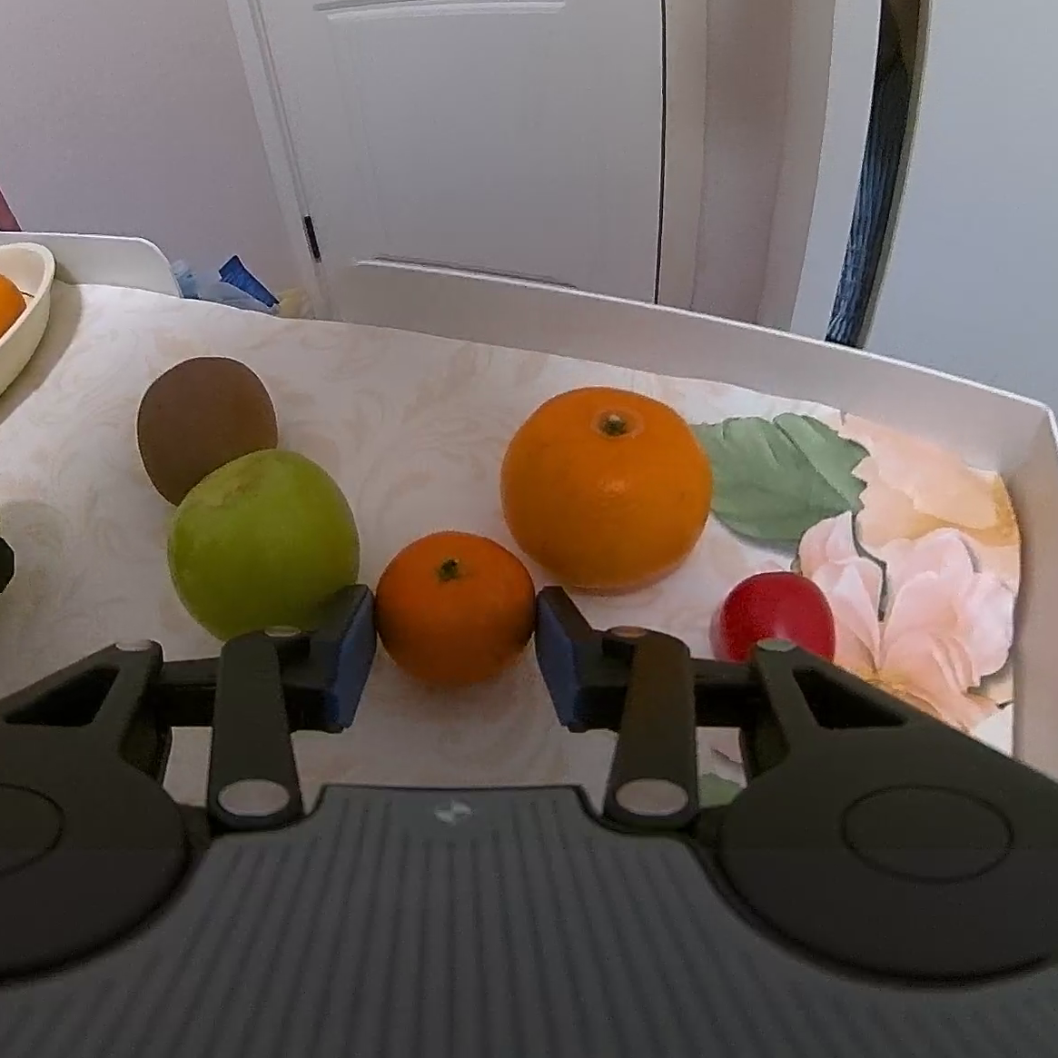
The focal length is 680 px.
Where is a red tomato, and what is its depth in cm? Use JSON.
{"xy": [786, 606], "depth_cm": 14.7}
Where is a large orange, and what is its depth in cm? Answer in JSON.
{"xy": [605, 470], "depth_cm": 16.4}
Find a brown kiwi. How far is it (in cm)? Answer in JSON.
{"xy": [206, 413], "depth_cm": 21.2}
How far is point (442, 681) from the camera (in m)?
0.136
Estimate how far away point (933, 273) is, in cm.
22.0
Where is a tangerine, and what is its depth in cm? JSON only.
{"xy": [453, 598], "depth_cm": 13.3}
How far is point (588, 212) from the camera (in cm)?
113.7
